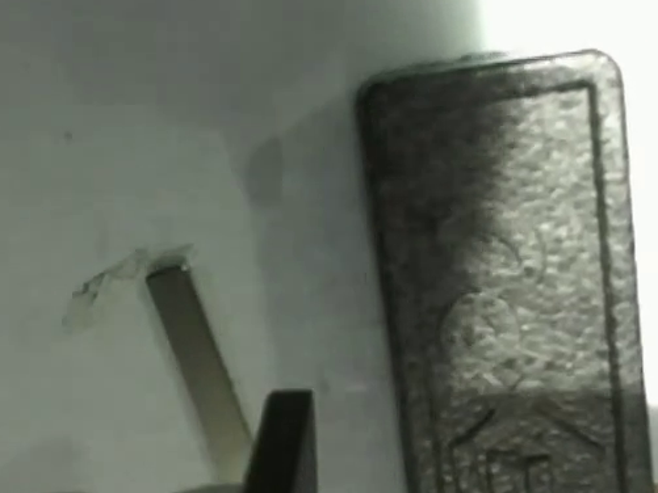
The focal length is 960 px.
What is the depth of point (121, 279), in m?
0.229
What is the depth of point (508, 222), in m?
0.199
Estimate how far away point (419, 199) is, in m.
0.198
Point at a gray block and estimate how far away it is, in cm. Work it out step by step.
Position in the image: (493, 133)
Edges: (393, 355), (638, 335)
Size in the image = √((638 − 393)² + (355 − 335)²) = 246 px
Physical size ≈ 5.1 cm
Depth = focal length × physical size ÷ size in the image = 960 × 5.1 ÷ 246 = 19.9 cm
